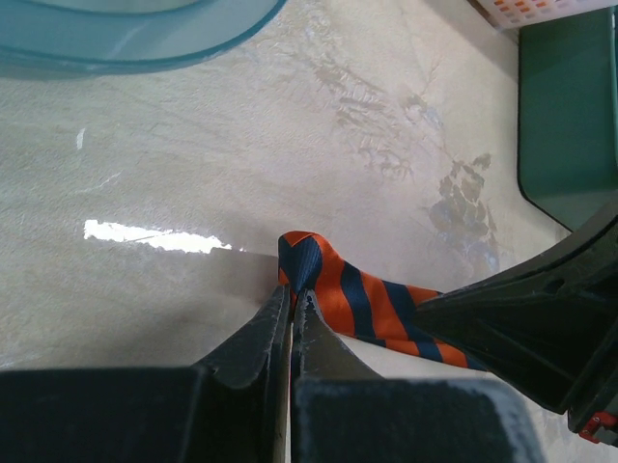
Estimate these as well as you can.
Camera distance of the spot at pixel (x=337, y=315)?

Looks like 19.9 centimeters.

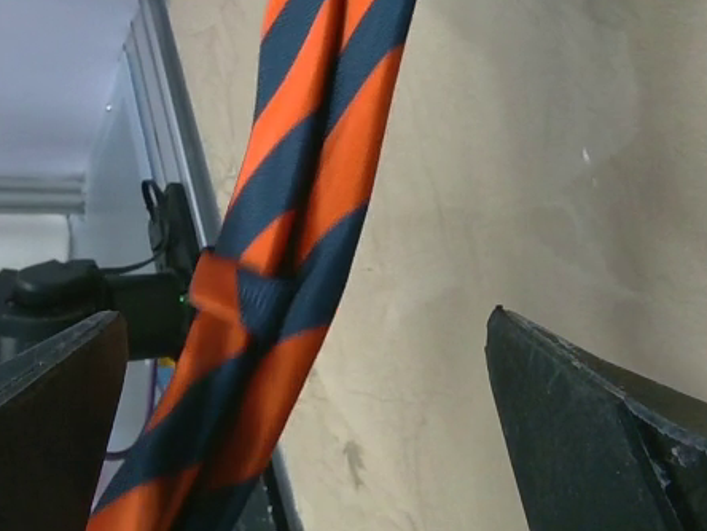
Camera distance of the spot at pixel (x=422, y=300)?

Looks like 26.8 centimeters.

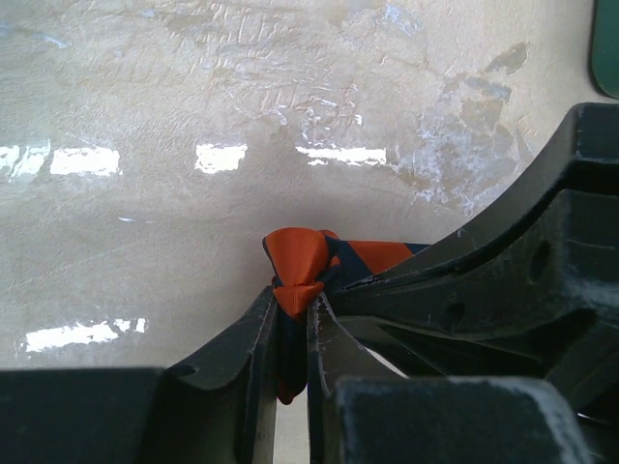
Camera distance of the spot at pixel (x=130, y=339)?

Looks like 16.5 centimeters.

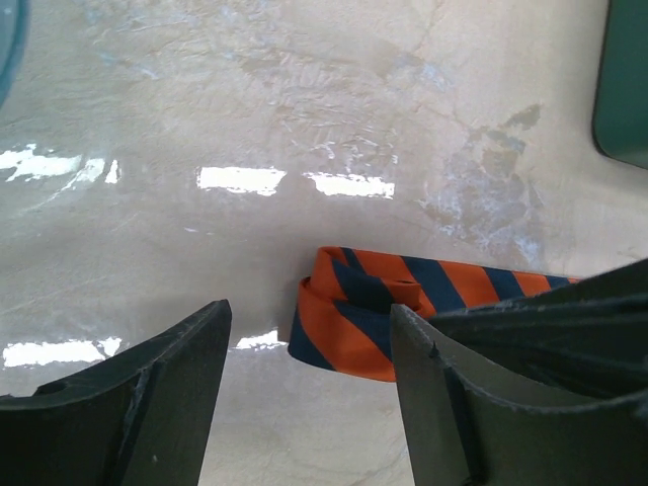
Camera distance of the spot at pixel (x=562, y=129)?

Looks like 27.7 centimeters.

